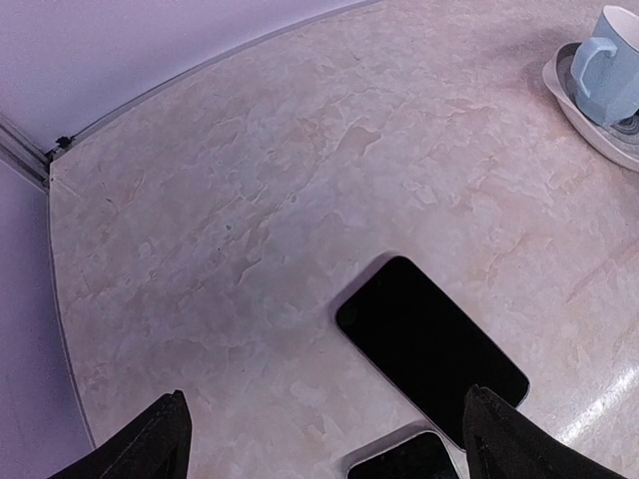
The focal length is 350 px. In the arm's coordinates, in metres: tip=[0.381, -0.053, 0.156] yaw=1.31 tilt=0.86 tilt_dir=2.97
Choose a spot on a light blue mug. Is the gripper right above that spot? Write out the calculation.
Light blue mug: pixel (604, 69)
Where the gripper would land: (347, 394)
Gap right in the image ≈ 0.251 m
Gap up in the image ≈ 0.231 m
Image right, in the arm's axes = (cos(yaw), sin(yaw)) = (cos(1.31), sin(1.31)) = (0.258, 0.966)
Image up, in the arm's axes = (-sin(yaw), cos(yaw)) = (-0.966, 0.258)
Move = gap right × image right + gap up × image up = 0.251 × (0.258, 0.966) + 0.231 × (-0.966, 0.258) = (-0.158, 0.302) m
Target = tip + move = (0.381, -0.053) + (-0.158, 0.302) = (0.223, 0.249) m
Distance to move = √((-0.158)² + 0.302²) = 0.341 m
Lined up (within 0.02 m)? 0.341 ≥ 0.02, so no
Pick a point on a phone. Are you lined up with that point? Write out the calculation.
Phone: pixel (400, 319)
Where the gripper would land: (347, 394)
Gap right in the image ≈ 0.039 m
Gap up in the image ≈ 0.050 m
Image right, in the arm's axes = (cos(yaw), sin(yaw)) = (cos(1.31), sin(1.31)) = (0.258, 0.966)
Image up, in the arm's axes = (-sin(yaw), cos(yaw)) = (-0.966, 0.258)
Move = gap right × image right + gap up × image up = 0.039 × (0.258, 0.966) + 0.050 × (-0.966, 0.258) = (-0.038, 0.051) m
Target = tip + move = (0.381, -0.053) + (-0.038, 0.051) = (0.343, -0.002) m
Distance to move = √((-0.038)² + 0.051²) = 0.064 m
Lined up (within 0.02 m)? 0.064 ≥ 0.02, so no
